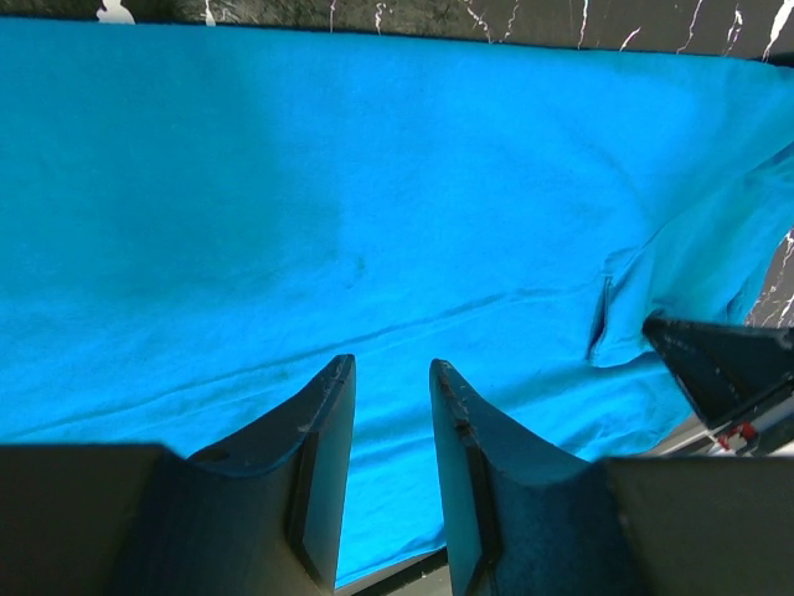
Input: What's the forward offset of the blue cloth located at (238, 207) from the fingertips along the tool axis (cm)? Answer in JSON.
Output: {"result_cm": 4.3}
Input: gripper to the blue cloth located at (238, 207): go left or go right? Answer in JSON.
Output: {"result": "left"}
